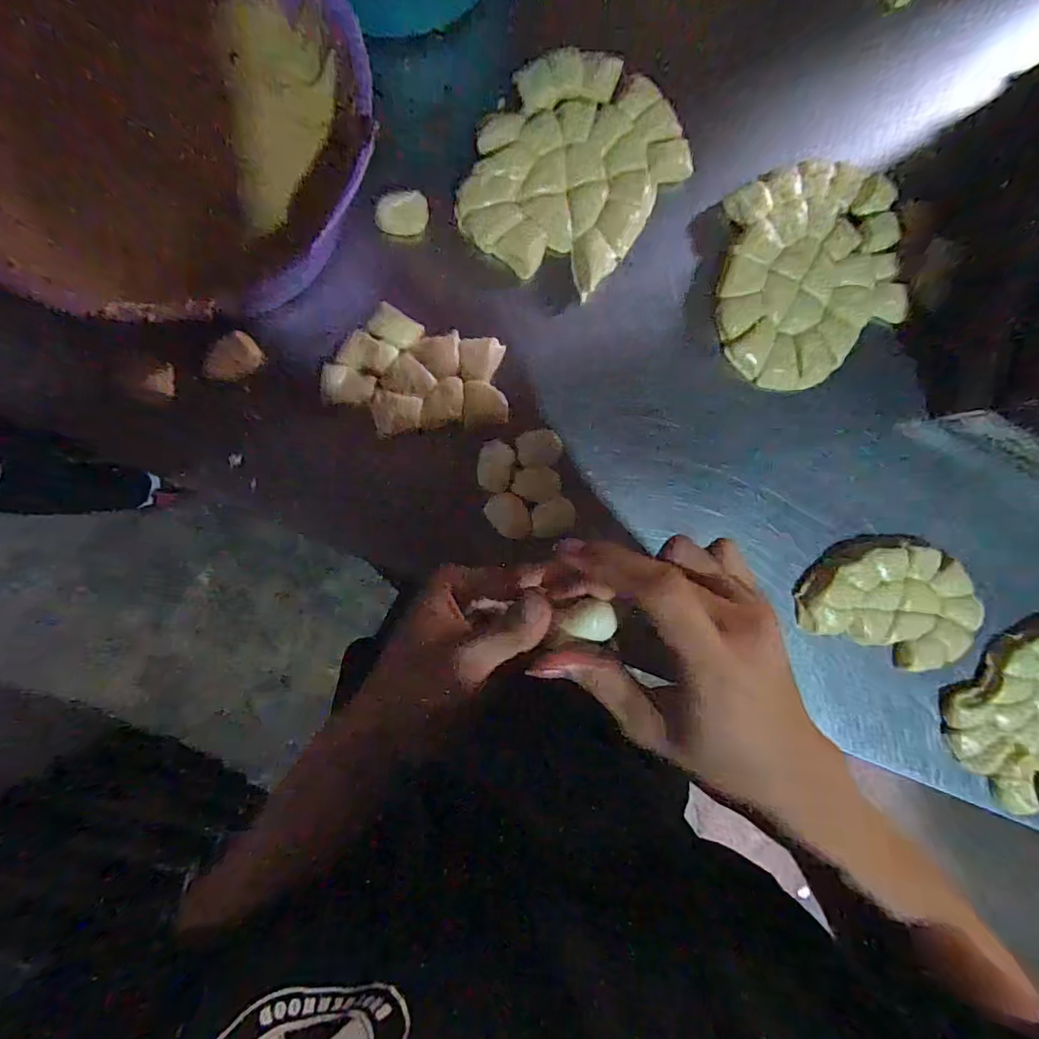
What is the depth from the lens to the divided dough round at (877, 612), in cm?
50.5
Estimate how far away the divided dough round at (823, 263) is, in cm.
48.1
